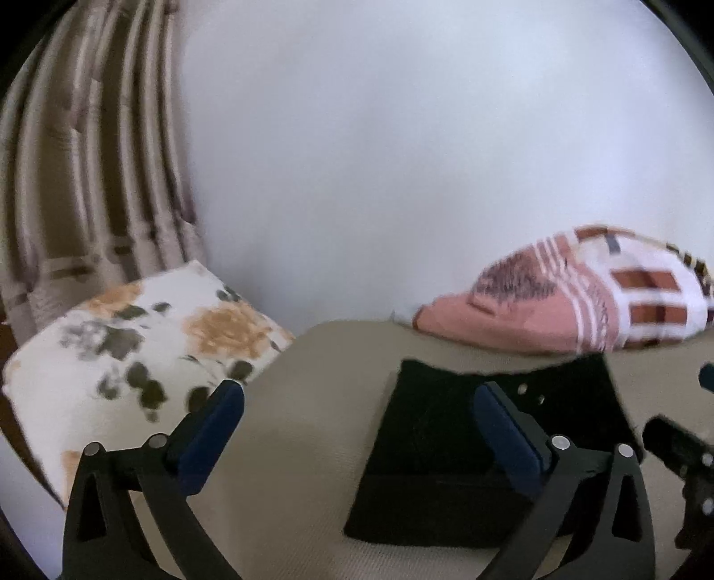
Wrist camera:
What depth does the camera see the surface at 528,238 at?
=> roughly 18.8 inches
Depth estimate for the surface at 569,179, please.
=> roughly 15.3 inches
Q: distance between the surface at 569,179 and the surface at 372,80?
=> roughly 18.1 inches
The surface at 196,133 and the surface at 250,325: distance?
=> roughly 26.6 inches
